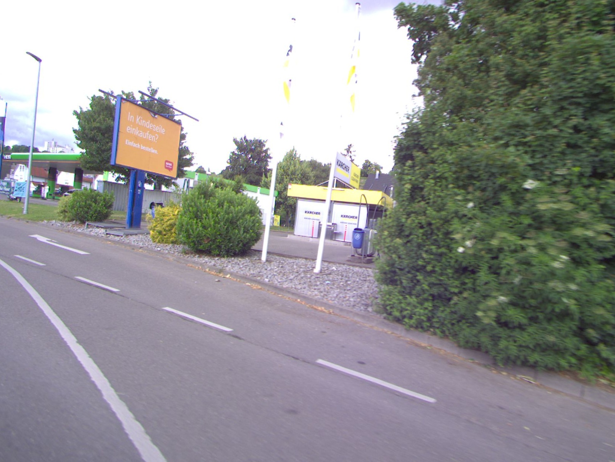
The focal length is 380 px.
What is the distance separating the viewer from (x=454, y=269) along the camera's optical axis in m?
5.52

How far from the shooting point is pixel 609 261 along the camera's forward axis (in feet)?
15.1

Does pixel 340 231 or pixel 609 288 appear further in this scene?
pixel 340 231

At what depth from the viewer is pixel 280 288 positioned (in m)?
8.49

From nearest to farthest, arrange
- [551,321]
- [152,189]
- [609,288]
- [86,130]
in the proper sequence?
[609,288] → [551,321] → [86,130] → [152,189]

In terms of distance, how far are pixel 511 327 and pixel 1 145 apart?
37.0 m

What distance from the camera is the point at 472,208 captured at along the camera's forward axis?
503 cm

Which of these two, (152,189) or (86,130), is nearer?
(86,130)

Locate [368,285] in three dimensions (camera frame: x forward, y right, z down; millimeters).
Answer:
(9522, 1550, 1330)

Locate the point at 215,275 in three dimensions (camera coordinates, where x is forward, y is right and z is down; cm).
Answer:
(1001, -237, 113)

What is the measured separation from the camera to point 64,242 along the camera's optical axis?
13675 millimetres

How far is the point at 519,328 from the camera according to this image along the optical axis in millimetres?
4880

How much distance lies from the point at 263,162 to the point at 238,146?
448 cm

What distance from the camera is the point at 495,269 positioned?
5171 millimetres

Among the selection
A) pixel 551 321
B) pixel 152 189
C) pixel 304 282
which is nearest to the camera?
pixel 551 321

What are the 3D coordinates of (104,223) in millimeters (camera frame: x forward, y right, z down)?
(18643, -9570, -336)

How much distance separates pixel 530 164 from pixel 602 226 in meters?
1.07

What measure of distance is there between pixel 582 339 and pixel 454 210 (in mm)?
2252

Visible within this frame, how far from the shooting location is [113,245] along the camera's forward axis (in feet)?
46.5

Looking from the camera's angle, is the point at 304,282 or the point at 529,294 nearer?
the point at 529,294

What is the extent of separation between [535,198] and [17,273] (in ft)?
30.1

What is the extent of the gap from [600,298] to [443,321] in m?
2.19

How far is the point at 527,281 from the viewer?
4.31 meters
